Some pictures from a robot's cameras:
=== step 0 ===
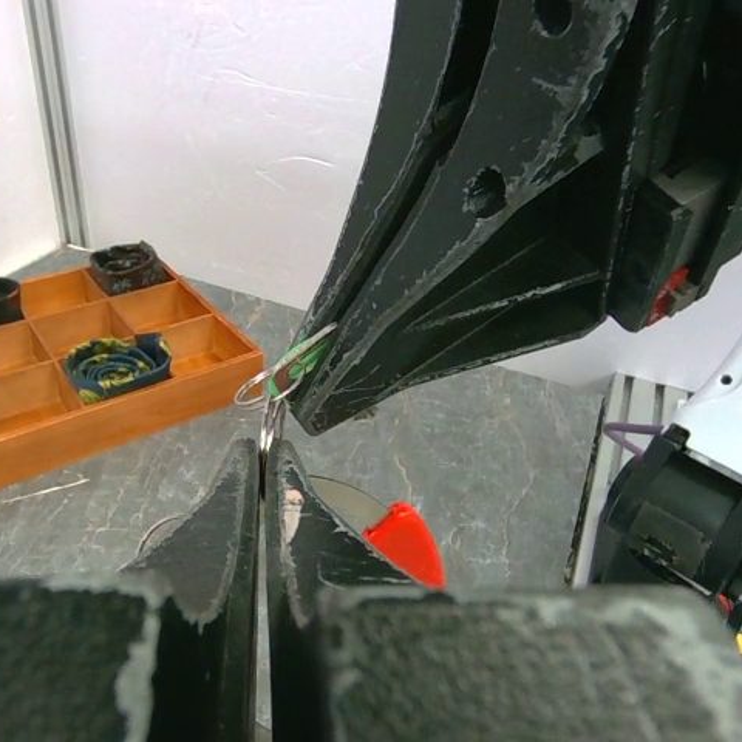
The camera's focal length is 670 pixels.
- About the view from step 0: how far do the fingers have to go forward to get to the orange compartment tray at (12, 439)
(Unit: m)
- 0.22 meters
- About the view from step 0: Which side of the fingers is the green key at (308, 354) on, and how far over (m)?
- Right: 0.01 meters
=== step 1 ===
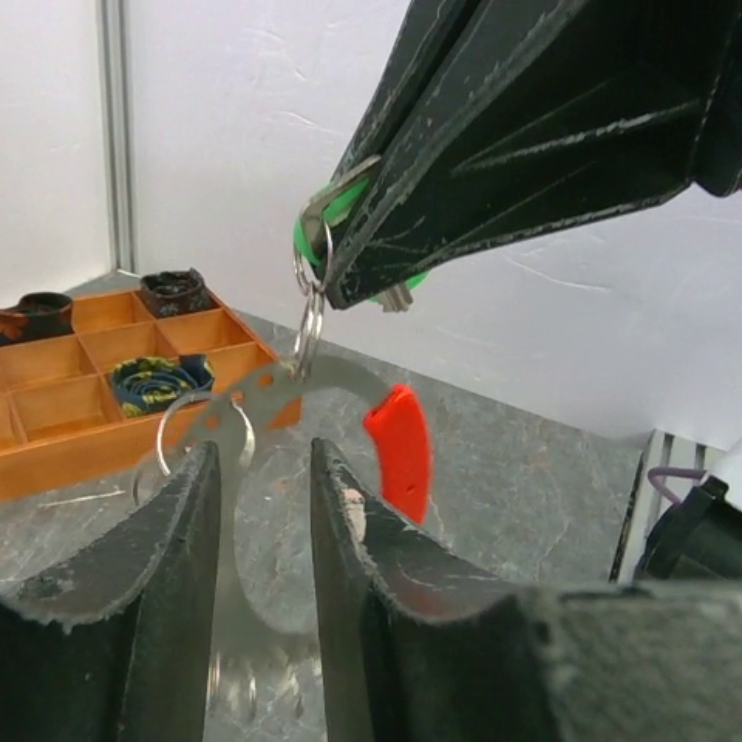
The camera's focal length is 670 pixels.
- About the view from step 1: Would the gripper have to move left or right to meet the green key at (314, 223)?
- Right
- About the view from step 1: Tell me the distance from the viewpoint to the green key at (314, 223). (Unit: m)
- 0.14 meters
